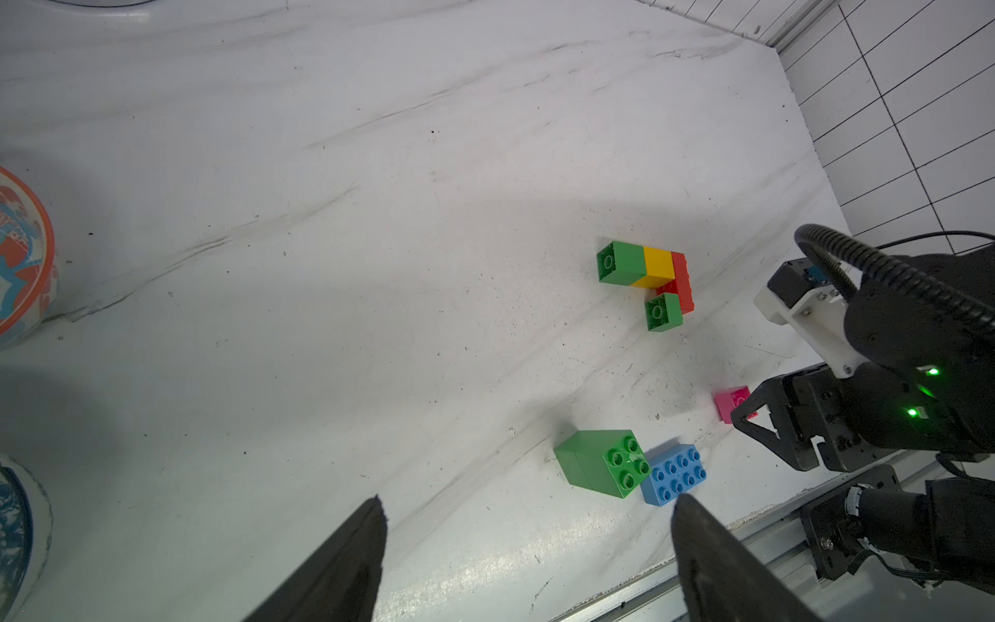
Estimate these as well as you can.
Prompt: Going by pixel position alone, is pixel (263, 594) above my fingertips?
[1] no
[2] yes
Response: [1]

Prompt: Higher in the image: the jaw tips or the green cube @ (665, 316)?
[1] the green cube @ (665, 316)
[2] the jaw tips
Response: [1]

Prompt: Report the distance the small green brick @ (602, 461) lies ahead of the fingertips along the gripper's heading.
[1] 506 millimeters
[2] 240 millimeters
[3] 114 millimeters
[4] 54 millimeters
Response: [3]

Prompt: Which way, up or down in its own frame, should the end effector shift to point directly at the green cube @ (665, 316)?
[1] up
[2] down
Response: [2]

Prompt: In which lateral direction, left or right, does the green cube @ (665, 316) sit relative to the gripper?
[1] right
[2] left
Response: [1]

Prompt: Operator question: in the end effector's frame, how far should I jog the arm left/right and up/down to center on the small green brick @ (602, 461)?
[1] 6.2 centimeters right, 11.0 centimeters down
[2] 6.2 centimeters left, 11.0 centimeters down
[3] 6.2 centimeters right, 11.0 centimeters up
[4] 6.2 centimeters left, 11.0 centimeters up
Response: [1]

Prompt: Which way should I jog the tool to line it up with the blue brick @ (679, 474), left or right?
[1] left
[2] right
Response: [2]

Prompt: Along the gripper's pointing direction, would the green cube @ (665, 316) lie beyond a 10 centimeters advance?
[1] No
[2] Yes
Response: [2]

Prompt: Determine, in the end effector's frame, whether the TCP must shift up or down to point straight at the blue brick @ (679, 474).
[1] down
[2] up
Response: [1]

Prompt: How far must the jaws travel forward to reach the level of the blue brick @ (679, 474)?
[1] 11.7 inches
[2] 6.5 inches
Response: [2]

